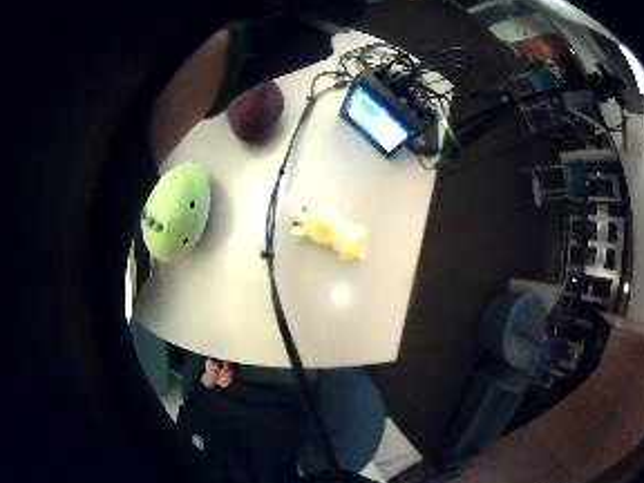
distance camera to the spot at pixel column 276, row 139 ... 27 centimeters
the spot at pixel column 258, row 195 z distance from camera ... 27 centimeters
range to the spot at pixel column 240, row 316 ... 26 centimeters
the spot at pixel column 300, row 112 z-depth ... 27 centimeters
distance the spot at pixel column 343, row 316 to the spot at pixel column 401, row 166 ... 30 centimeters
the spot at pixel column 365, row 177 depth ... 28 centimeters
the spot at pixel column 343, row 316 distance from viewpoint ... 28 centimeters
the spot at pixel column 401, row 166 observed depth ... 29 centimeters
